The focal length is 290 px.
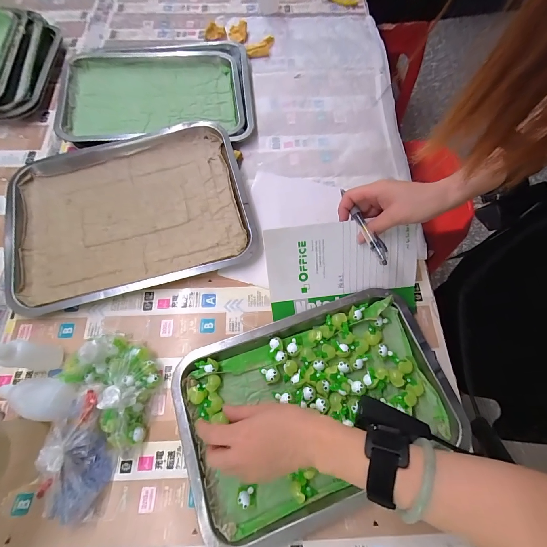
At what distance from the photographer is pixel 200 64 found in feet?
1.919

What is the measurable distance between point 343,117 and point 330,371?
46.3cm

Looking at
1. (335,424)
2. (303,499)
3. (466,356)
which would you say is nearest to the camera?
(335,424)

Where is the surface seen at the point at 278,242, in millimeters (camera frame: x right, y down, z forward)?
(6, -39, 371)

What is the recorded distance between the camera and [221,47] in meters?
0.602

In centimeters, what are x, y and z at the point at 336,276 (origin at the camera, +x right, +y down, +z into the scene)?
(8.4, 0.4, 39.0)

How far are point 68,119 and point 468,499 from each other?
0.723m

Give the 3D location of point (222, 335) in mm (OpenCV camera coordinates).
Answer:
(-69, 84, 398)

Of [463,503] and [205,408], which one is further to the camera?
[205,408]

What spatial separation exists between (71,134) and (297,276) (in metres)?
0.457

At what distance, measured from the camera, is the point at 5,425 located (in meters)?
0.321

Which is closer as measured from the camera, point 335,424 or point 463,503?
point 463,503

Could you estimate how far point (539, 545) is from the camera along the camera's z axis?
0.609 feet

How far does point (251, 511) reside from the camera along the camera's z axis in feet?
1.038

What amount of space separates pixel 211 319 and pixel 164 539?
0.236m

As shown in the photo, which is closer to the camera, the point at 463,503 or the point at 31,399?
the point at 463,503

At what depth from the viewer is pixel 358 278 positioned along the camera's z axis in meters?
0.392

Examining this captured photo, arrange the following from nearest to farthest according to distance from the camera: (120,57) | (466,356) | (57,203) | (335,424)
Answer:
(335,424), (57,203), (120,57), (466,356)

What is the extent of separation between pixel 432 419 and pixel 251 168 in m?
0.454

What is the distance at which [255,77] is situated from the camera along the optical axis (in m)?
0.593

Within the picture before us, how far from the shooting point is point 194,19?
2.259ft

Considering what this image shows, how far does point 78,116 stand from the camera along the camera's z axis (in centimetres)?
52.0

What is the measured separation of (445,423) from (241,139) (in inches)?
20.27
